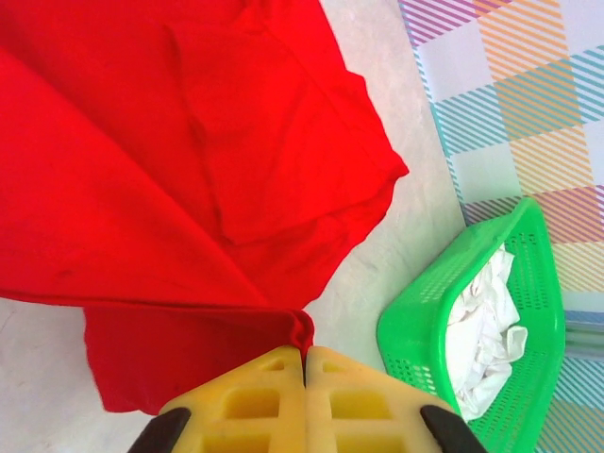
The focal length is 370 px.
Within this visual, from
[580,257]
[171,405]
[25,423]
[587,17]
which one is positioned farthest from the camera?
[580,257]

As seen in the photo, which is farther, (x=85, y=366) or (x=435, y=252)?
(x=435, y=252)

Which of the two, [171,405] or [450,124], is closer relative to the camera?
[171,405]

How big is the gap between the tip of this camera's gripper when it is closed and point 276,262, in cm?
22.7

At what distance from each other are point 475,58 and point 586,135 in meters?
0.177

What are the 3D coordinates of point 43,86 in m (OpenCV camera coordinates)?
(-0.142, -0.079, 0.205)

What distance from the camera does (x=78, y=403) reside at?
21.9 cm

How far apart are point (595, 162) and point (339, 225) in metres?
0.379

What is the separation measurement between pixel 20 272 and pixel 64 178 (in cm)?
5.1

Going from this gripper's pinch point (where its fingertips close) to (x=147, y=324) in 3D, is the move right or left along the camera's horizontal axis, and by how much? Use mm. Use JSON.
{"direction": "left", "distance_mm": 76}

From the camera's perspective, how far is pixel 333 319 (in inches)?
14.64

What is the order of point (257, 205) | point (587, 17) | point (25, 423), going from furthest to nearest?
point (587, 17), point (257, 205), point (25, 423)

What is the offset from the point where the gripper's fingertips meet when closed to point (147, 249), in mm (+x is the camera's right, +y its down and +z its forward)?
(-84, -23, 110)

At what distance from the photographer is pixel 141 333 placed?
7.30 inches

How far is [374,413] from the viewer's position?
0.071 meters

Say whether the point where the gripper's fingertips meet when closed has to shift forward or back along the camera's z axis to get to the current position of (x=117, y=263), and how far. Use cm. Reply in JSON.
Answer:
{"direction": "forward", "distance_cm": 10.3}

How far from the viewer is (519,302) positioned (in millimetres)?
610

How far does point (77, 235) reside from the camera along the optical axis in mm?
190

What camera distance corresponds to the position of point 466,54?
518 mm

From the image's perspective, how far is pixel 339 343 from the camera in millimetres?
375

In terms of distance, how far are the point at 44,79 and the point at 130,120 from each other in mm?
50

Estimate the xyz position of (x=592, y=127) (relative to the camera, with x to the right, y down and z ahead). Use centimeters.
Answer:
(37.8, -12.8, 47.1)

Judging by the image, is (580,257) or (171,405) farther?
(580,257)

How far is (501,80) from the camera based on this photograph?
0.507 metres

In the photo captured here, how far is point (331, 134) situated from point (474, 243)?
0.798ft

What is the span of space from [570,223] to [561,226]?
0.013m

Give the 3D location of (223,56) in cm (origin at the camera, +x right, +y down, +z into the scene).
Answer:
(-6.0, -13.8, 29.7)
